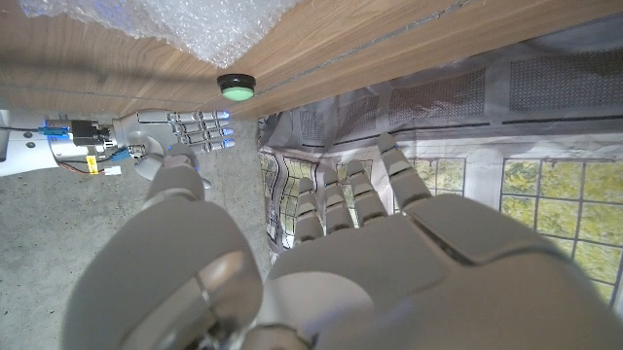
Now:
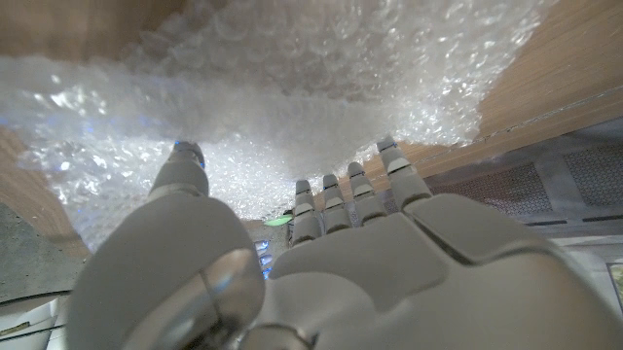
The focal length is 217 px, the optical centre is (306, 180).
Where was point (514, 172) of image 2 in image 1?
[467, 77]
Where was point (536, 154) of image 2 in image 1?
[491, 60]
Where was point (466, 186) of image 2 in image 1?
[424, 88]
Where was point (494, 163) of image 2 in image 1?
[453, 68]
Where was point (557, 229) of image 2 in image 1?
[481, 130]
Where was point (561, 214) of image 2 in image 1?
[488, 117]
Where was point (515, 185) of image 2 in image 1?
[463, 89]
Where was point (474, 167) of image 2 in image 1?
[436, 71]
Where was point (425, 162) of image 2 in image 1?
[386, 45]
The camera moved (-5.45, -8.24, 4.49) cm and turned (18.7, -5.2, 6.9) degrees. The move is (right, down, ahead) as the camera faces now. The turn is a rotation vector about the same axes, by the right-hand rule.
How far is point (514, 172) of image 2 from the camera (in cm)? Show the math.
In image 1: (467, 77)
Lens distortion: small, but non-square pixels can throw off triangulation
Estimated depth ≈ 47.1 cm
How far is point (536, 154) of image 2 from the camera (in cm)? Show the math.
In image 1: (491, 60)
Lens distortion: small, but non-square pixels can throw off triangulation
Estimated depth ≈ 45.4 cm
